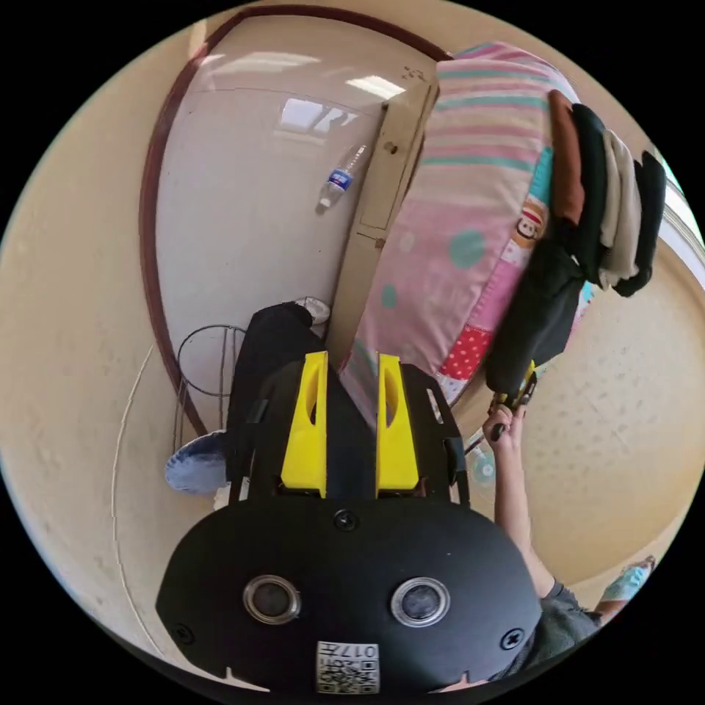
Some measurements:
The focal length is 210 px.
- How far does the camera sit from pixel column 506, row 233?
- 20 cm
